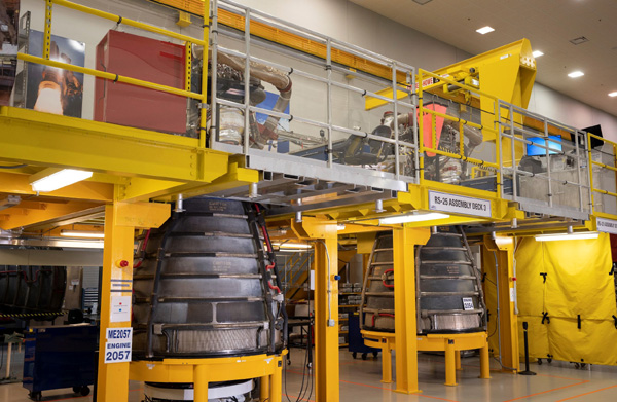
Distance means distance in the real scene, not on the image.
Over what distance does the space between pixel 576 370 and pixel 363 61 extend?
406 inches

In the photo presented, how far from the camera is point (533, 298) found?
16.4 m

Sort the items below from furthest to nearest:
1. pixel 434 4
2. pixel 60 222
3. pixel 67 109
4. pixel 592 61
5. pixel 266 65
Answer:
1. pixel 592 61
2. pixel 434 4
3. pixel 60 222
4. pixel 266 65
5. pixel 67 109

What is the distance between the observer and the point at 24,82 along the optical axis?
504 centimetres

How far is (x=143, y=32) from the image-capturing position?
918cm

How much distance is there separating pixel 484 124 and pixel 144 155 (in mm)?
7530

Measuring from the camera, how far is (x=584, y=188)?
43.9 ft

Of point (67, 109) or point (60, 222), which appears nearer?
point (67, 109)

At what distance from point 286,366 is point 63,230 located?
6647mm

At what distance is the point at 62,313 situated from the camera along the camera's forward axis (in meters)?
19.2

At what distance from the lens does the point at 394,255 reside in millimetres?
12203

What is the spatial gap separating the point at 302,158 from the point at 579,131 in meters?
8.40

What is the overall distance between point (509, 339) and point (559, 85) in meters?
14.1

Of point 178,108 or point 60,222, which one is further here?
point 60,222

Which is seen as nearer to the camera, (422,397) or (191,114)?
(191,114)

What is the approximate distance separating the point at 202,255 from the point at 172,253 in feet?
1.37

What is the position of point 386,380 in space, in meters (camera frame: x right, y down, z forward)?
(1.78, 4.13, 13.10)

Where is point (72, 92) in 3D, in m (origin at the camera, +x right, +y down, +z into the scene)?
(-2.18, -1.01, 5.28)

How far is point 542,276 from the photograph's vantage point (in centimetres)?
1622

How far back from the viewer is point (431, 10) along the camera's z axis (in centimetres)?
1755

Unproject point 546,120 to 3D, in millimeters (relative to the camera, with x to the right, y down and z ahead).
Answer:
(4786, -1613, 11484)

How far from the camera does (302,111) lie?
15000 millimetres

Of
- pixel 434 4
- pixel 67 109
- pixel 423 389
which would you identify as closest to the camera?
pixel 67 109
